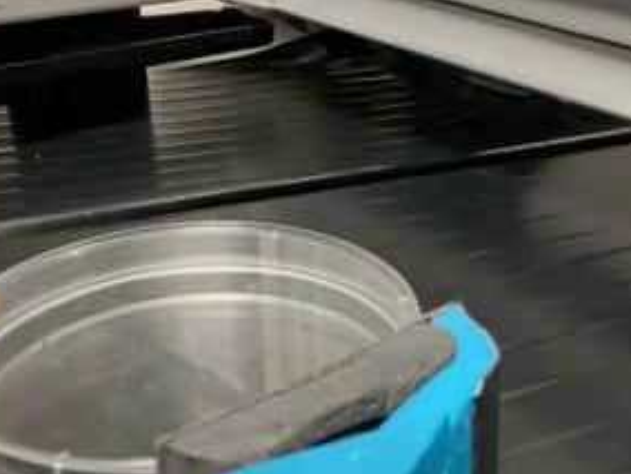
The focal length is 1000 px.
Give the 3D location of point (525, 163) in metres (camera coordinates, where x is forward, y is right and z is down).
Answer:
(0.352, 0.075, -0.026)

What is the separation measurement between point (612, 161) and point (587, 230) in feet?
0.216

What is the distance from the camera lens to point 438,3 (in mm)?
328

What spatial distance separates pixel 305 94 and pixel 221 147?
75mm

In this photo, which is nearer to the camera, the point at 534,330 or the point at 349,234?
the point at 534,330

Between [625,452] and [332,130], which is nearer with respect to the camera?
[625,452]

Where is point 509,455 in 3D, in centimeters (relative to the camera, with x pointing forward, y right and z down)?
(19.7, 3.9, 4.4)

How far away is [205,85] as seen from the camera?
17.56 inches

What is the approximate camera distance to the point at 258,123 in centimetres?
39.8

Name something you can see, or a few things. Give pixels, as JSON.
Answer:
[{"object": "round petri dish", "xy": [183, 326]}]

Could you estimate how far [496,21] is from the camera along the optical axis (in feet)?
1.008

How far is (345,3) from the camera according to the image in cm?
37.2

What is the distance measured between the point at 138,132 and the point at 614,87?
0.185m

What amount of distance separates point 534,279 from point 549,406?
0.204ft

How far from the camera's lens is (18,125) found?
385 mm

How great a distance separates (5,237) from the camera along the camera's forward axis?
30.2cm

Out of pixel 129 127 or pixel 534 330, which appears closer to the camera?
pixel 534 330

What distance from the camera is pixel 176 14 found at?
43.3cm
